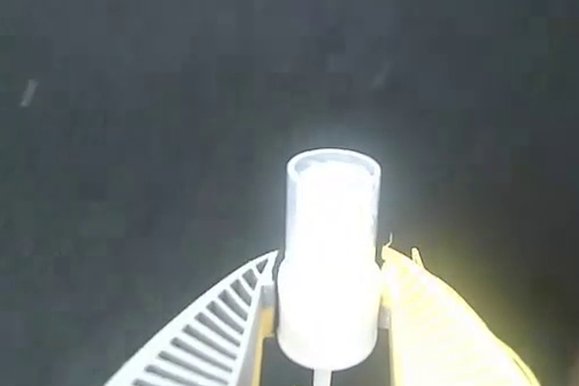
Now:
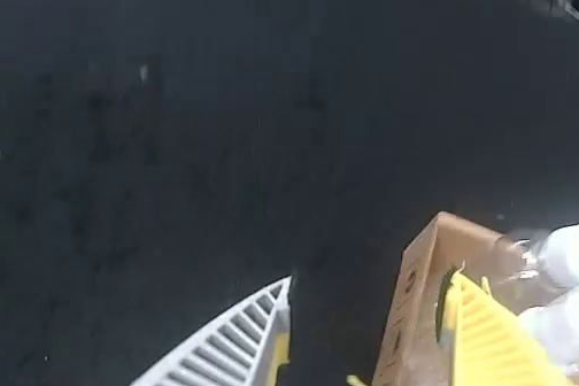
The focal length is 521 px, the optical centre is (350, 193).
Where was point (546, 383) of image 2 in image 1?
on the gripper
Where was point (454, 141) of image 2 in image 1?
out of view
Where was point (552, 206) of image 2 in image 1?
out of view
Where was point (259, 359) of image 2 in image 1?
on the gripper
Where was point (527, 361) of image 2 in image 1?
on the gripper
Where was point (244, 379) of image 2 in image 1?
on the gripper
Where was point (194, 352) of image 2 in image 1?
on the gripper
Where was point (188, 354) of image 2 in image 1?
on the gripper
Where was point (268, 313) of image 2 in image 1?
on the gripper
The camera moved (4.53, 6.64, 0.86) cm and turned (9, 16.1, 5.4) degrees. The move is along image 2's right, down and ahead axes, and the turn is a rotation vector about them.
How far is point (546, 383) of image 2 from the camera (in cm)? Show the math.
In image 1: it moves with the camera, so can't triangulate
Depth by eye ≈ 9.1 cm
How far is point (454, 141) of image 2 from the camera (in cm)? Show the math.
In image 1: out of view, so can't triangulate
Depth by eye ≈ 32.6 cm
